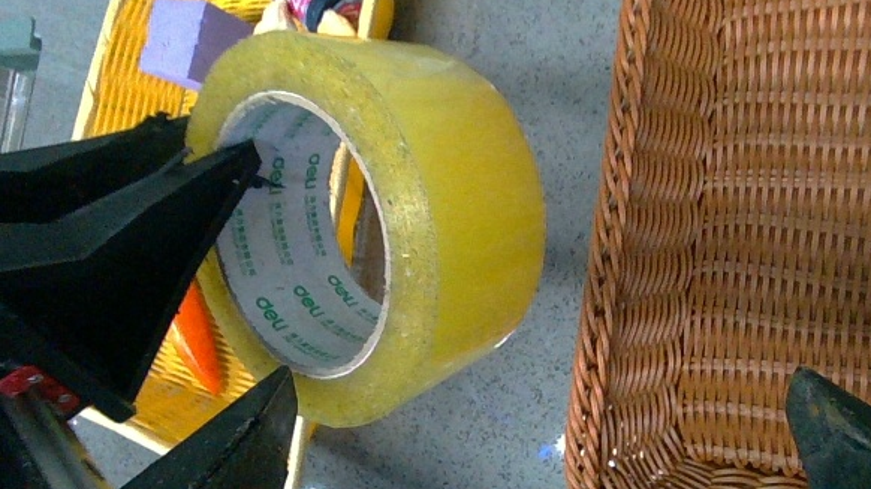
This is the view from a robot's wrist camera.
Query: Sideways move to line up with the basket at (775, 213), please. (Unit: cm) Tell me briefly.
Result: Roughly 13.2 centimetres to the right.
Query: Tell me the distance from the camera to the tape at (430, 133). (Unit: cm) Tell me briefly.
Result: Roughly 14.8 centimetres from the viewpoint.
Query: How far do I need to slide sideways to line up with the tape at (430, 133), in cm? Tell me briefly.
Result: Roughly 2.0 centimetres to the left for the tape at (430, 133).
